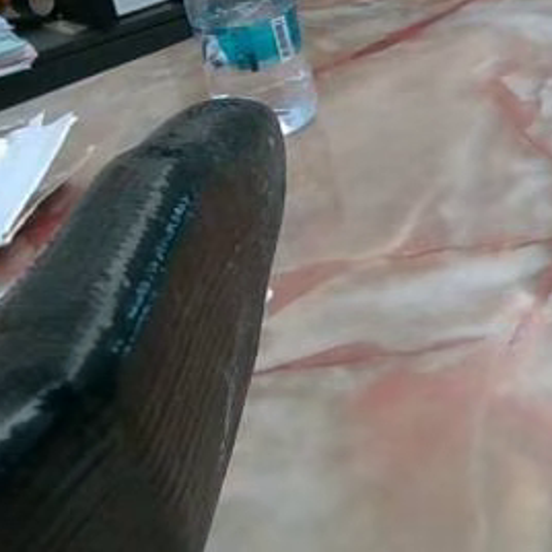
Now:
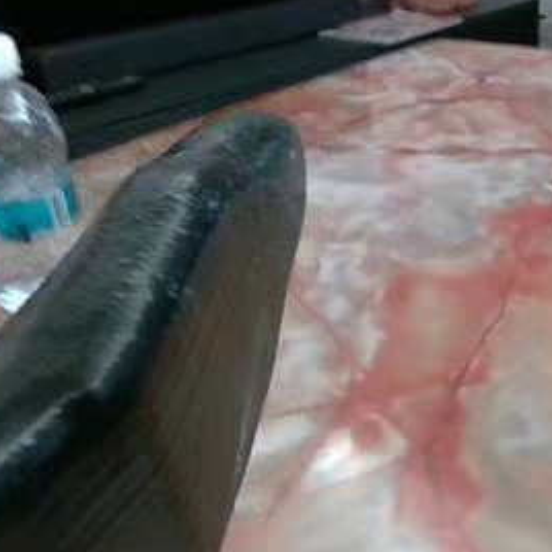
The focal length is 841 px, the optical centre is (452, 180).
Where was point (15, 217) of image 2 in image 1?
[244, 44]
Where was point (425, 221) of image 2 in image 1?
out of view
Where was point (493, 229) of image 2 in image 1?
out of view
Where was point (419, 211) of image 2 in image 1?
out of view
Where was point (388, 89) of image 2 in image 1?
out of view
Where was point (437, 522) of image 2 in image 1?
out of view
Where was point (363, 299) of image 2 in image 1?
out of view
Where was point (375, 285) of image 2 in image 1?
out of view
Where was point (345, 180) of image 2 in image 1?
out of view
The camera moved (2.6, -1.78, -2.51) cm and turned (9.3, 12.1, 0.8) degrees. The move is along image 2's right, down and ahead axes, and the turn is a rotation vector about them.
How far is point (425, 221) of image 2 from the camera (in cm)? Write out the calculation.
Same point in image 1: out of view, so can't triangulate
Estimated depth ≈ 50.8 cm
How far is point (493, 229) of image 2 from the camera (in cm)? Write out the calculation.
Same point in image 1: out of view, so can't triangulate
Estimated depth ≈ 49.4 cm
